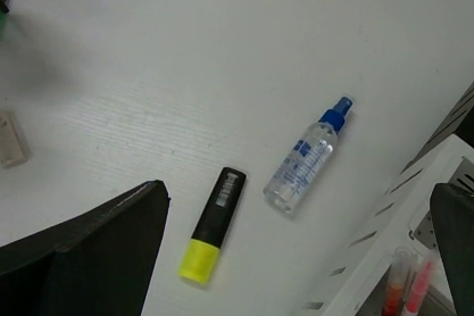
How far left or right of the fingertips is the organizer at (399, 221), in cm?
6.9 centimeters to the right
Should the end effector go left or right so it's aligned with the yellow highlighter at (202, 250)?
Left
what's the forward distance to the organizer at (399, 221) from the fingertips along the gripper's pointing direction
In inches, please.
About 2.7 inches
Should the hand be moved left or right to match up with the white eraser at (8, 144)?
Left
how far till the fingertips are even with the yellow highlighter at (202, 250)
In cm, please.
About 9.1 centimeters
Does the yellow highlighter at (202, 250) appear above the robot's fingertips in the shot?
No
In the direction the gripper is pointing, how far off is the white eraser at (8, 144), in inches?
About 6.6 inches
